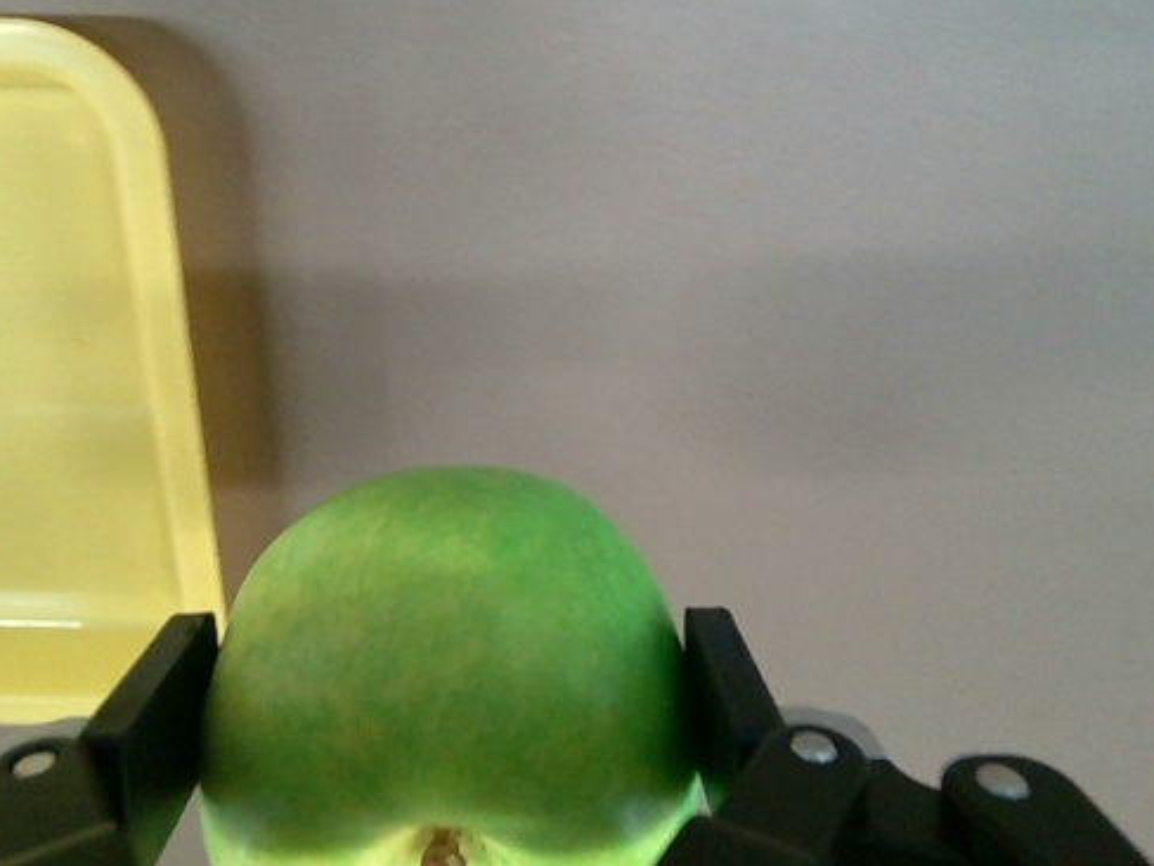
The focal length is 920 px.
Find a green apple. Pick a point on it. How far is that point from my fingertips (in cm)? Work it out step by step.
Where the fingertips would meet: pixel (451, 637), depth ≈ 16.4 cm
Green apple: pixel (445, 680), depth ≈ 13.0 cm
Ahead = object depth − fingertip depth = 13.0 − 16.4 = -3.4 cm
Right of the fingertips ≈ 0.1 cm
Down from the fingertips ≈ -0.6 cm
Distance = √(ahead² + right² + down²) = √((-3.4)² + 0.1² + (-0.6)²) = 3.5 cm
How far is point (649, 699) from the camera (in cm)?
13.9
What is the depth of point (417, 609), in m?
0.134
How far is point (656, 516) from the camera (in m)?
0.350
